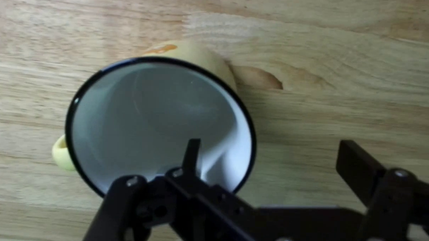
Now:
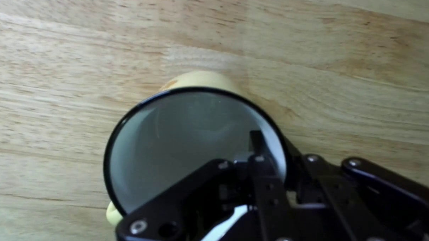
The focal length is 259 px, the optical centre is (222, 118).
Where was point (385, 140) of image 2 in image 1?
[425, 108]
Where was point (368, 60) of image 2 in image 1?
[417, 19]
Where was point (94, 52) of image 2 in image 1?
[111, 23]
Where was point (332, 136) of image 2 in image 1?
[366, 105]
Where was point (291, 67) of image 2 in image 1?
[325, 31]
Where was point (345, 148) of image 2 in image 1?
[379, 117]
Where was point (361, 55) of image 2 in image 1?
[409, 13]
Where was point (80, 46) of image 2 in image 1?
[96, 18]
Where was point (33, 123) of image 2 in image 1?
[61, 98]
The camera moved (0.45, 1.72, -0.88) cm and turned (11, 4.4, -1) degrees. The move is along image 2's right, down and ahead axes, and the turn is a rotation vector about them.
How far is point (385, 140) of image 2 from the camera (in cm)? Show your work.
In image 1: (425, 108)
Lens distortion: small
With the camera's turn undone = (425, 108) rotated by (-11, -4.4, 1) degrees = (397, 160)
Shift in y = 160 - 140 = 20 px
Pixels from centre = 160 - 118 = 42 px
Depth = (focal length × move down - pixels from centre × move ahead) / shift = (259 × 1.72 - 42 × (-0.88)) / 20 = (445.48 - (-36.96)) / 20 = 482.44 / 20 = 24.1 cm
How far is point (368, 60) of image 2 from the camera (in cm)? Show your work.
In image 1: (417, 19)
Lens distortion: small
With the camera's turn undone = (417, 19) rotated by (-11, -4.4, 1) degrees = (380, 79)
Shift in y = 79 - 60 = 19 px
Pixels from centre = 79 - 118 = -39 px
Depth = (focal length × move down - pixels from centre × move ahead) / shift = (259 × 1.72 - (-39) × (-0.88)) / 19 = (445.48 - 34.32) / 19 = 411.16 / 19 = 21.6 cm
